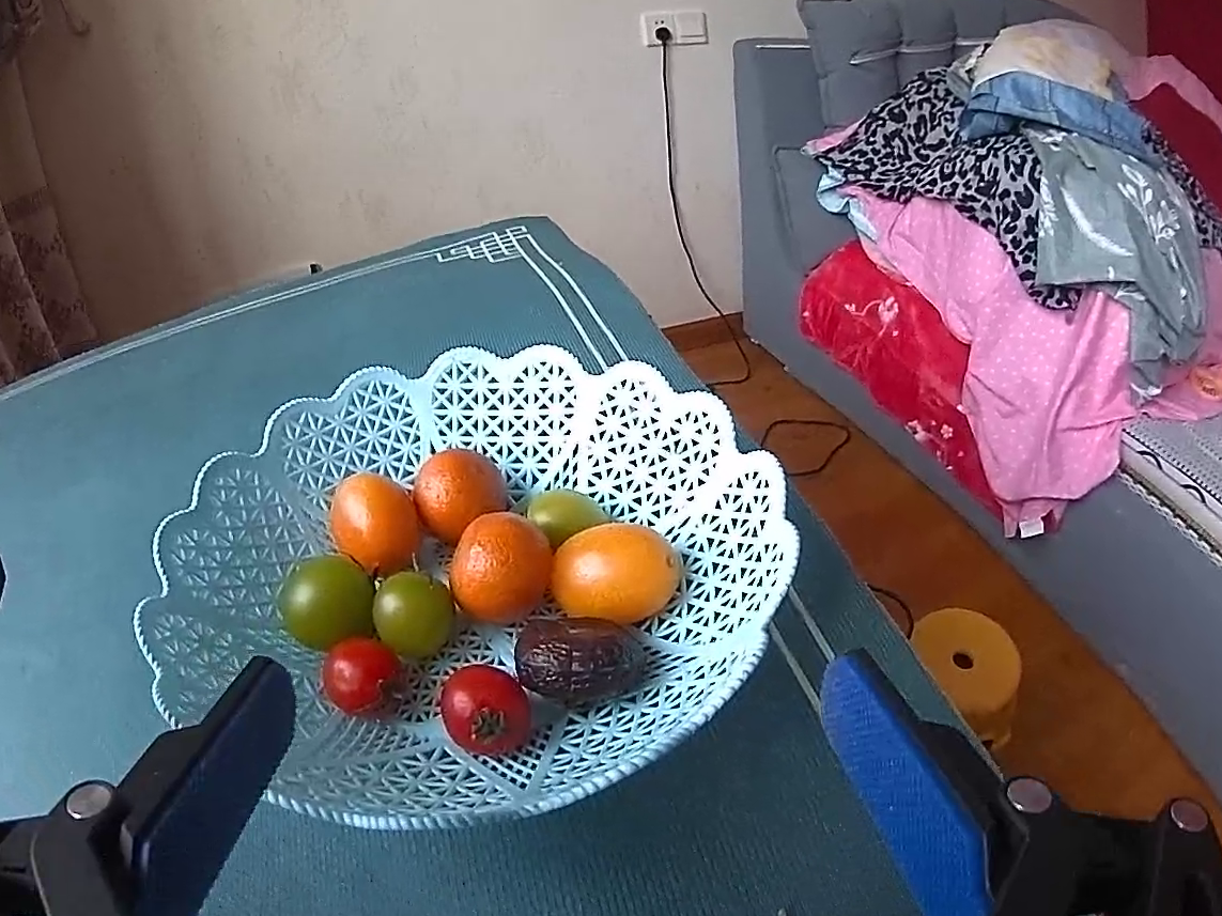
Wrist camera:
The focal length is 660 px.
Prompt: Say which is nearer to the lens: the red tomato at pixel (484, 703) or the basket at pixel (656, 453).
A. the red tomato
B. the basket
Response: A

